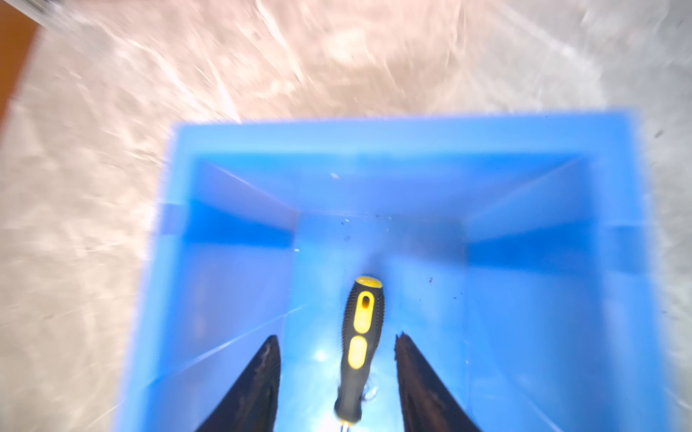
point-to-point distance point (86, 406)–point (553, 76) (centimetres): 45.3
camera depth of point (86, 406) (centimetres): 20.7
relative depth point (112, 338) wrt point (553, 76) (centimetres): 3.4
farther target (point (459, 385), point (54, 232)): point (54, 232)
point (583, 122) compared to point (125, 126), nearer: point (583, 122)
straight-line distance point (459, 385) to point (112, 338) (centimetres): 28.3
